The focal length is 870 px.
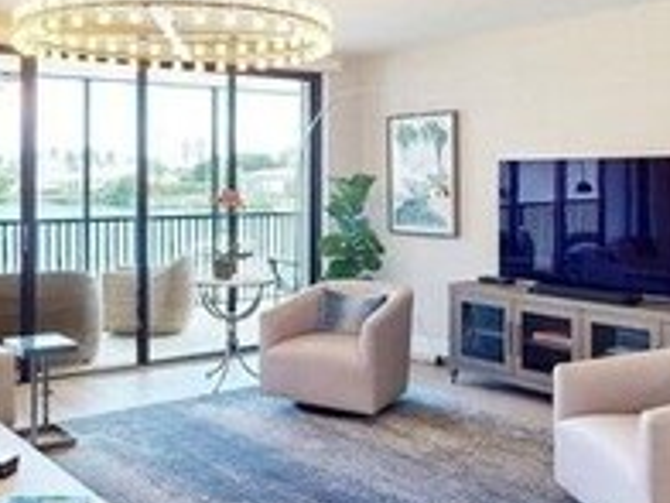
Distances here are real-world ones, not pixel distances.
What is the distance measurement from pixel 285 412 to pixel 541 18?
2.93 meters

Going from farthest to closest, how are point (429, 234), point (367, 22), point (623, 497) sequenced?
1. point (429, 234)
2. point (367, 22)
3. point (623, 497)

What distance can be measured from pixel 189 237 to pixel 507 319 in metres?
2.48

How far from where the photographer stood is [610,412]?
382 centimetres

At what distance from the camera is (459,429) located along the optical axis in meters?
4.83

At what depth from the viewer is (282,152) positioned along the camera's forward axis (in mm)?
6847

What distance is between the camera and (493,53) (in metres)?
6.07

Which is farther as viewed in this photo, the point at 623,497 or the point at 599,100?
the point at 599,100

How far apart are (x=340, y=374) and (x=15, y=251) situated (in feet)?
7.95

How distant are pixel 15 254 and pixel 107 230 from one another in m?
0.72

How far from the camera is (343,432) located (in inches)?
184

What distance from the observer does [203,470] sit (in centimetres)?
403

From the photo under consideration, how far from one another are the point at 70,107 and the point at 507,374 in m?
3.28

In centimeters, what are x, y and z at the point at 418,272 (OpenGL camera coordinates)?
(57, -13, -675)

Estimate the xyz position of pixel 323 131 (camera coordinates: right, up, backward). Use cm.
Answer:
(-15, 97, -688)

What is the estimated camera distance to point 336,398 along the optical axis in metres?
4.90

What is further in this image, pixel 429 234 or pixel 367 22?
pixel 429 234

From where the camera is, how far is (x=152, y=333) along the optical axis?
20.6ft

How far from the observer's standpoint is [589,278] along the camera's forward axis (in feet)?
17.8

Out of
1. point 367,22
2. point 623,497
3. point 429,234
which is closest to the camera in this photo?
point 623,497

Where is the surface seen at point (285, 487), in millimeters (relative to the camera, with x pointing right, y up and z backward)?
(-253, -1012, -3875)

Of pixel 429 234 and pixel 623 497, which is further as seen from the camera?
pixel 429 234

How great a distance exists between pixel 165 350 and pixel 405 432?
2274mm
